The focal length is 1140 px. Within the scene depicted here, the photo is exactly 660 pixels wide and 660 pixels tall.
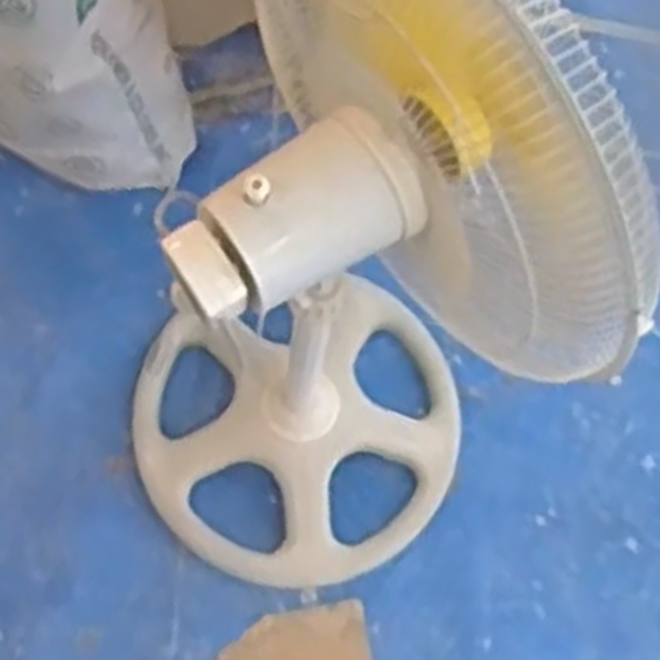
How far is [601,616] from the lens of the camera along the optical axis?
1486mm

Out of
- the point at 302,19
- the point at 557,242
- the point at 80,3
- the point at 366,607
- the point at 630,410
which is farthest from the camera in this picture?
the point at 630,410

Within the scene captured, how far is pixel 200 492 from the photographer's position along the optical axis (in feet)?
4.721

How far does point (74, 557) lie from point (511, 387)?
0.608 meters

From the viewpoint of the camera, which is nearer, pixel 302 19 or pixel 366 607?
pixel 302 19

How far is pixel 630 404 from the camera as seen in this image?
1.592 meters

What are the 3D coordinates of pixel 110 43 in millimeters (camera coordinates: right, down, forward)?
(-270, -353, 1367)

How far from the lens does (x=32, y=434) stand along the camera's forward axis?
1.465 meters

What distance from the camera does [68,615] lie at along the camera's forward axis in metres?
1.408

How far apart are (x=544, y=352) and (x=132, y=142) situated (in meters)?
0.858

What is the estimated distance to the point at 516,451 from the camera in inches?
60.00

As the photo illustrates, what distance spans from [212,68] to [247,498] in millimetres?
662

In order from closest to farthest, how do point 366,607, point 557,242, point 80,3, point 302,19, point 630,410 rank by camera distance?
point 557,242
point 302,19
point 80,3
point 366,607
point 630,410

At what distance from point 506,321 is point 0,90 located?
790mm

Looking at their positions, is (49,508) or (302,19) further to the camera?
(49,508)

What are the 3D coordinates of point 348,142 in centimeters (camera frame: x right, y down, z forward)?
(1.3, -13.7, 81.8)

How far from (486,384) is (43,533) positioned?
60.5 cm

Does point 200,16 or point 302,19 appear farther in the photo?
point 200,16

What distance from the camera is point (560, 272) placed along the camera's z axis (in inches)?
29.67

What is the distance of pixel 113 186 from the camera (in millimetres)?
1584

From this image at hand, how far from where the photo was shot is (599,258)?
0.732 metres

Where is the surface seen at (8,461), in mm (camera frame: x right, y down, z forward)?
(-412, 167, 1459)

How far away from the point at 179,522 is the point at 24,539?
197mm
